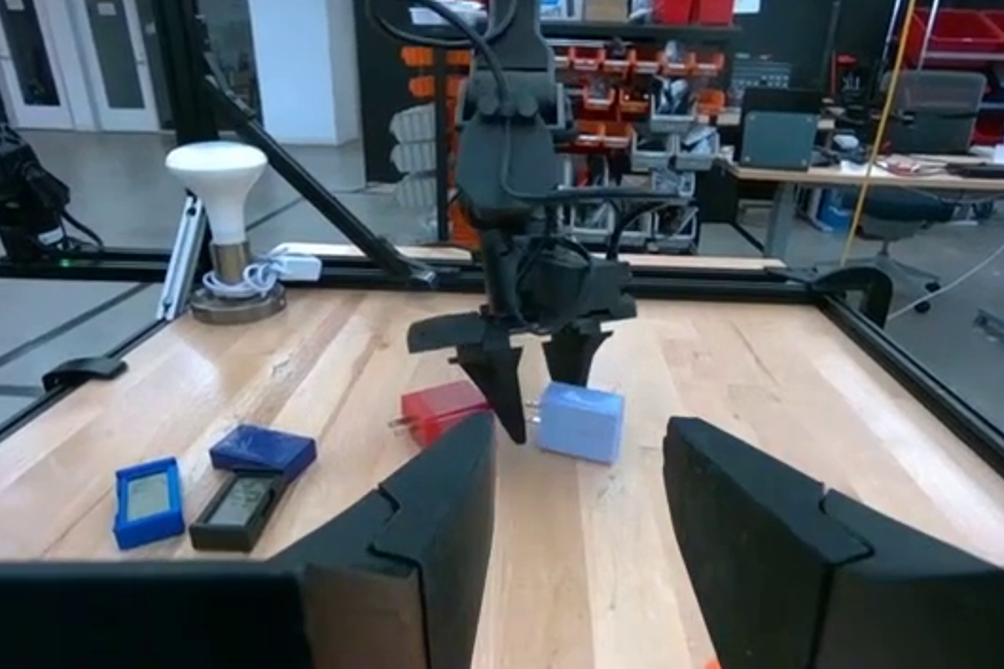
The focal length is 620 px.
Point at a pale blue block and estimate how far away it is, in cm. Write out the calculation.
Location: (580, 425)
Endpoints: (541, 414), (623, 431)
Span in pixels = √((623 − 541)² + (431 − 414)²) = 84 px
Actual span ≈ 5.8 cm
Distance = focal length × actual span / span in pixels = 620 × 5.8 / 84 = 42.8 cm
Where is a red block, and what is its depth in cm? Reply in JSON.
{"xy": [436, 406], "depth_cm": 45.2}
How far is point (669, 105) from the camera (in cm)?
213.7
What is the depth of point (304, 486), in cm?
40.5
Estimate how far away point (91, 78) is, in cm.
520.4
